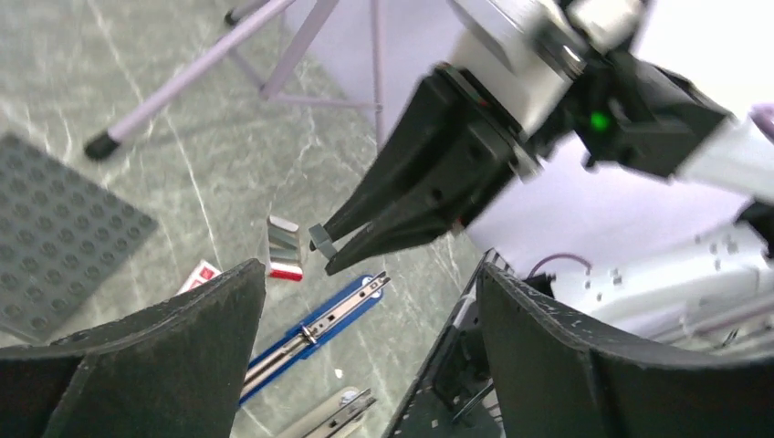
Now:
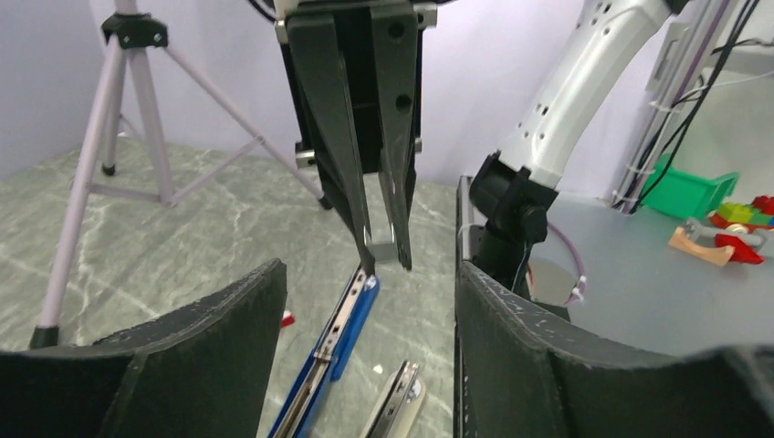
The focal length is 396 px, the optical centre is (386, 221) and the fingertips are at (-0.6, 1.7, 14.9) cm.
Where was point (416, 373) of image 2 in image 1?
[366, 401]
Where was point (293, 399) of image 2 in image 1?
[267, 355]
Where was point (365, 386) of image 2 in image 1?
[321, 380]
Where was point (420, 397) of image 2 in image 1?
[358, 423]
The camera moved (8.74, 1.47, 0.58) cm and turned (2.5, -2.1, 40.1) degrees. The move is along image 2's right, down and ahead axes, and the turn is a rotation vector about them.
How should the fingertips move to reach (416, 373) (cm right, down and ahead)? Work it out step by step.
Same point in image 1: (366, 401)
Lens distortion: small
Without the rotation = (366, 401) rotated by (-2.5, 2.1, -40.1) degrees = (509, 386)
Disparity in x = 509 - 416 = 93 px
Pixels from centre = 509 - 386 = 123 px
Depth = (focal length * move right - pixels from centre * move ahead) / disparity = (396 * 8.74 - 123 * 0.58) / 93 = (3461.04 - 71.34) / 93 = 3389.7 / 93 = 36.4 cm
Right of the camera = (x - centre x) * depth / focal length = (416 - 386) * 36.4 / 396 = 2.8 cm
Down from the camera = (y - centre y) * depth / focal length = (373 - 221) * 36.4 / 396 = 14.0 cm
Offset = (right, down, depth) - fingertips = (2.8, 14.0, 36.4) - (-0.6, 1.7, 14.9) = (3.4, 12.3, 21.5) cm
Would the fingertips close on that exact spot? no
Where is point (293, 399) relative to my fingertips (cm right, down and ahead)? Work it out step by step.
Same point in image 1: (267, 355)
Lens distortion: small
Without the rotation = (267, 355) rotated by (-2.5, 2.1, -40.1) degrees = (401, 414)
Disparity in x = 401 - 293 = 108 px
Pixels from centre = 401 - 386 = 15 px
Depth = (focal length * move right - pixels from centre * move ahead) / disparity = (396 * 8.74 - 15 * 0.58) / 108 = (3461.04 - 8.7) / 108 = 3452.34 / 108 = 32.0 cm
Right of the camera ~ -7.5 cm
Down from the camera ~ 14.5 cm
Offset = (right, down, depth) - fingertips = (-7.5, 14.5, 32.0) - (-0.6, 1.7, 14.9) = (-6.9, 12.8, 17.1) cm
Would the fingertips close on that exact spot? no
